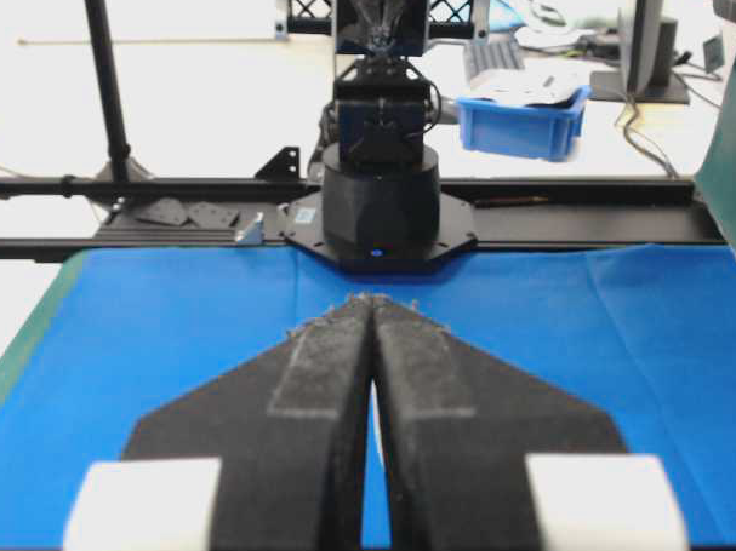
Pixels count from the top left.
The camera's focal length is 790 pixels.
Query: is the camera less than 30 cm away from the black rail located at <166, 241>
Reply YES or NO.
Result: NO
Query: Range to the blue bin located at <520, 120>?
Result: Approx. 108.1 cm
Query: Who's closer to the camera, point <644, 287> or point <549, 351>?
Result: Point <549, 351>
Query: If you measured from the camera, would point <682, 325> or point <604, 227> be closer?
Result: Point <682, 325>
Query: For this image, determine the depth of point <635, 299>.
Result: Approx. 71.4 cm
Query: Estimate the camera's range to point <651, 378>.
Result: Approx. 61.5 cm
